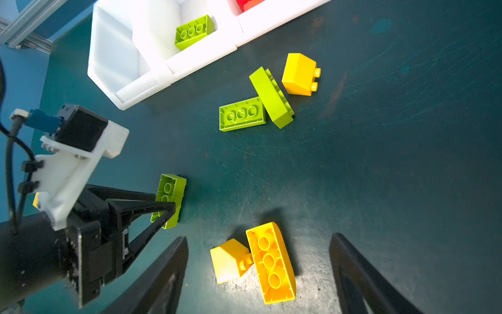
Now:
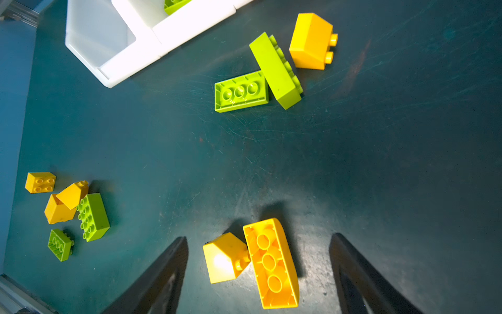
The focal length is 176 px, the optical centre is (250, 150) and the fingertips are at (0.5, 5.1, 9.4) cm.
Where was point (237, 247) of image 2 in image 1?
[241, 250]
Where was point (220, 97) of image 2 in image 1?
[224, 118]
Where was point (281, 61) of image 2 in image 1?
[275, 90]
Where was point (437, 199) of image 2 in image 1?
[405, 201]
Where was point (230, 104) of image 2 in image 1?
[233, 124]
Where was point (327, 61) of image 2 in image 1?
[313, 89]
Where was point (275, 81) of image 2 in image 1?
[271, 106]
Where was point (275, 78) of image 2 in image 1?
[270, 103]
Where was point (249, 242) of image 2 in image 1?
[252, 244]
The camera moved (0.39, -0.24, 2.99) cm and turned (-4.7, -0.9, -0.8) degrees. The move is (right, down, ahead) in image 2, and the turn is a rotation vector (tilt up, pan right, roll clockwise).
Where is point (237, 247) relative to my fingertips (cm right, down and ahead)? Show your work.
Same point in image 1: (241, 250)
Lens distortion: small, but non-square pixels can throw off triangulation
Depth by eye: about 17.6 cm
Right of the camera: about -1.3 cm
Down from the camera: about 9.0 cm
From the fingertips = (right, down, depth) - fingertips = (-1.3, 9.0, 17.6) - (0.5, 5.1, 9.4) = (-1.8, 3.9, 8.2) cm
Between the fingers? no
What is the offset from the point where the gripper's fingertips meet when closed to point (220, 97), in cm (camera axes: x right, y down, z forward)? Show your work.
Same point in image 1: (224, 118)
Lens distortion: small
Without the rotation = (224, 118) rotated by (4.7, 0.9, 0.8) degrees = (227, 103)
Shift in x = 227 - 220 = 7 px, too small to triangulate
Depth by eye: about 21.1 cm
Right of the camera: about -3.5 cm
Down from the camera: about -5.9 cm
From the fingertips = (right, down, depth) - fingertips = (-3.5, -5.9, 21.1) - (0.5, 5.1, 9.4) = (-4.0, -11.0, 11.7) cm
Between the fingers? no
